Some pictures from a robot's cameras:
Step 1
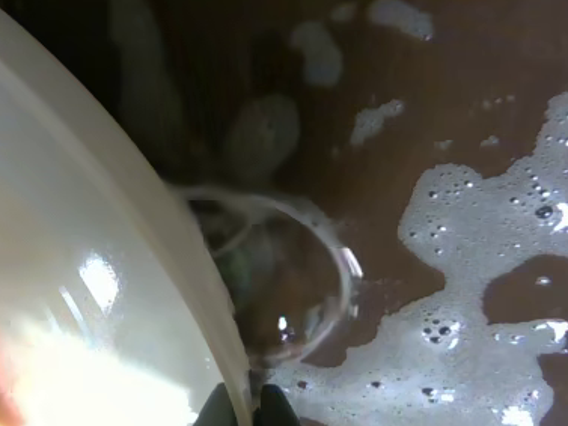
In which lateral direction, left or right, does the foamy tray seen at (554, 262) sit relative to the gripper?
Right
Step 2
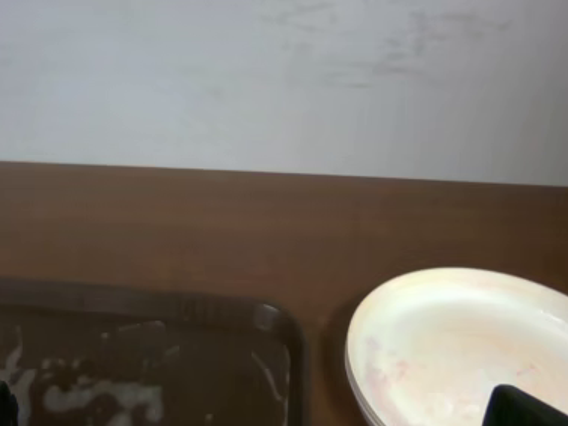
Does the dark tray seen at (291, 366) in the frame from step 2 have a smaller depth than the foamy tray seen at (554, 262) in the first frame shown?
No
